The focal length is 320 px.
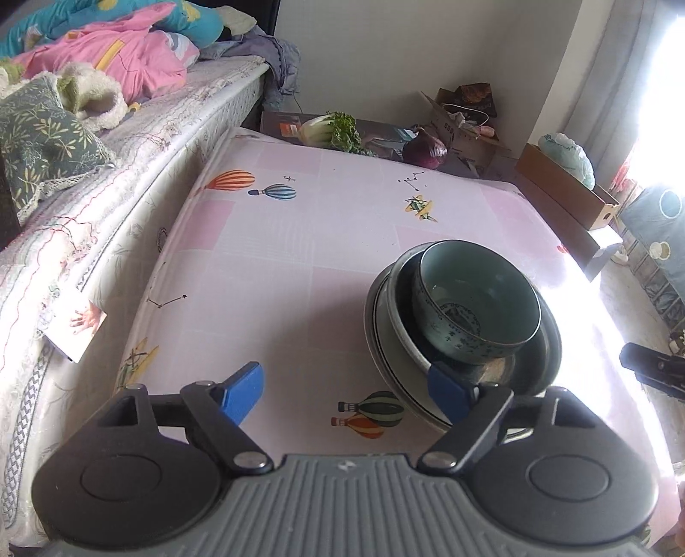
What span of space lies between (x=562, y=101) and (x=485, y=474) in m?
1.831

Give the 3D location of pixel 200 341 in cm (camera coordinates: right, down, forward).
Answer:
(-11.8, 3.9, 24.0)

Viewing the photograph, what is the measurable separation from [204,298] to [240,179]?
0.225 metres

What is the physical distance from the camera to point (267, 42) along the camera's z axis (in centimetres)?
112.6

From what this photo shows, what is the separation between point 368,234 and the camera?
0.384 metres

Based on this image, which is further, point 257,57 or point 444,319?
point 257,57

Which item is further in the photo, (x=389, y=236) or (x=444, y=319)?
(x=389, y=236)

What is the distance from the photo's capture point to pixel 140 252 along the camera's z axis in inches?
15.96

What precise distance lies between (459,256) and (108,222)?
373 millimetres

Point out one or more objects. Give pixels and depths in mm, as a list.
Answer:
- purple cabbage [425,150]: 643 mm
- leafy green vegetable [332,131]: 595 mm
- pale green bowl [475,304]: 285 mm
- bed [129,163]: 319 mm
- counter [300,257]: 331 mm

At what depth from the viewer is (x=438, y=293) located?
283 millimetres

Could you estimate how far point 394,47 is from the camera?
1429mm

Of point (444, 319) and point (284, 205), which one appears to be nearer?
point (444, 319)

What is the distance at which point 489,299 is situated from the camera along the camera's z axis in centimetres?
28.0

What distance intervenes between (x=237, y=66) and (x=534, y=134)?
4.654 feet

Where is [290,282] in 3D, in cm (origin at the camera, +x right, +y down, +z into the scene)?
(-5.2, -1.1, 30.5)

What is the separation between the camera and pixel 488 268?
0.915ft

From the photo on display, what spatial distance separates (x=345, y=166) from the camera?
0.502 metres
